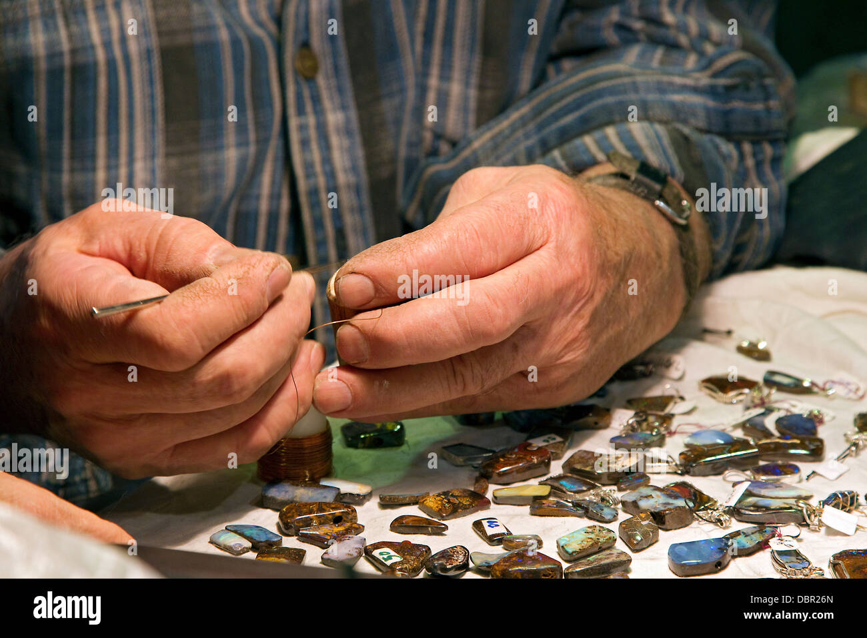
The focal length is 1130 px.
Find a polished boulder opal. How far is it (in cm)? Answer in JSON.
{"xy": [314, 516], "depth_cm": 39.5}
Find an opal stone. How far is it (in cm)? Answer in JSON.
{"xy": [718, 458], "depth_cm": 42.5}
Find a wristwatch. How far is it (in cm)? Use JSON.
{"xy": [662, 201], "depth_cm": 52.0}
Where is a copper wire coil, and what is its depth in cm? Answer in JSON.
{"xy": [298, 458], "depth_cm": 42.5}
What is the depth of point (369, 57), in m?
0.57
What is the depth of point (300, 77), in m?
0.55
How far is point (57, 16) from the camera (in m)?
0.51
